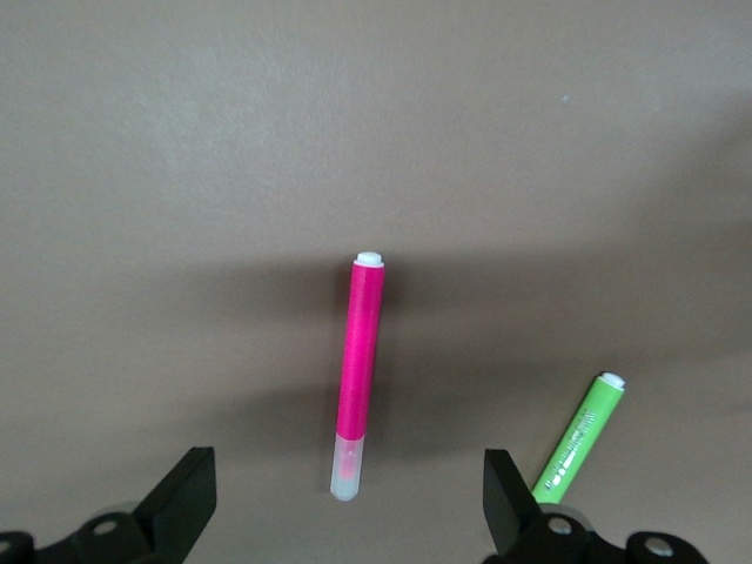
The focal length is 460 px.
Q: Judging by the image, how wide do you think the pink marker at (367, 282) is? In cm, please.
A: About 1.4 cm across.
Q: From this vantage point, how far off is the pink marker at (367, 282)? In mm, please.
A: Roughly 222 mm.
